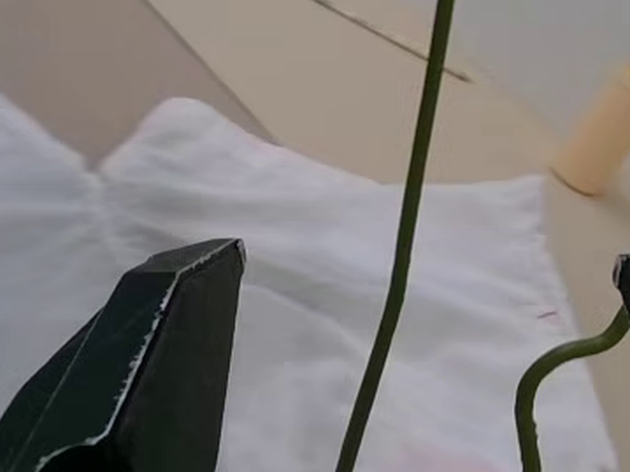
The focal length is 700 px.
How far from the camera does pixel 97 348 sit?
6.8cm

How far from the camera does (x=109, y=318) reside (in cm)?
7.2

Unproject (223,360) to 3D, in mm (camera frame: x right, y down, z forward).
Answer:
(-11, 16, 90)

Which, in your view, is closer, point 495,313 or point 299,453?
point 299,453

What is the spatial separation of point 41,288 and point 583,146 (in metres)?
0.476

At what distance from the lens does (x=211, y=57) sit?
0.534 meters

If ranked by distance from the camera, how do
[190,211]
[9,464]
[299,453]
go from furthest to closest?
[190,211], [299,453], [9,464]

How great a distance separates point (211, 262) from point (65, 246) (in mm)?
256

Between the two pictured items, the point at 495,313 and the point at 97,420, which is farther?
the point at 495,313

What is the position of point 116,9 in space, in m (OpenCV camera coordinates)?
(-0.149, -0.172, 0.536)

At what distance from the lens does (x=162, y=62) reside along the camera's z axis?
498mm

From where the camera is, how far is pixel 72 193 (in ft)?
1.150

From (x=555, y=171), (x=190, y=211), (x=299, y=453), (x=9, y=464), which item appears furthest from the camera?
(x=555, y=171)

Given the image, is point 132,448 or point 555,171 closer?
point 132,448

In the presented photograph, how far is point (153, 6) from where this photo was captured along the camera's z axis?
1.852 ft

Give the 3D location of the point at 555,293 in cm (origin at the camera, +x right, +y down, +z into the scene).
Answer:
(16.1, 3.9, 45.3)

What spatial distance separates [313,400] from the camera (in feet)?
0.968

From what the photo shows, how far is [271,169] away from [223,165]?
0.030 m

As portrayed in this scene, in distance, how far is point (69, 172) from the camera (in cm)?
36.2

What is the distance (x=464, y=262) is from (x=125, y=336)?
1.276ft

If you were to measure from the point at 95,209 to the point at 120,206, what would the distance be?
0.041 ft

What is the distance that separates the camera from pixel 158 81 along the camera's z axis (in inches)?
18.74

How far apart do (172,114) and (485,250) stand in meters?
0.221
